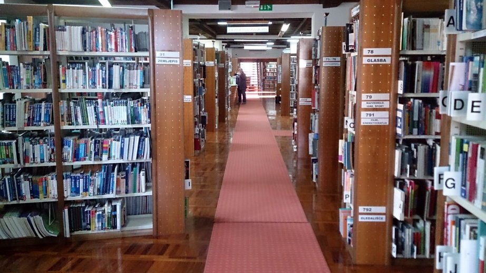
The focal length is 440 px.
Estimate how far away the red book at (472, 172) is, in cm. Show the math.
Edge pixels: (473, 142), (470, 201)
Actual size ≈ 27.2 cm
Size in the image = √((473 − 470)² + (201 − 142)²) = 59 px
Distance from the camera = focal length × actual size ÷ size in the image = 440 × 27.2 ÷ 59 = 202.8 cm
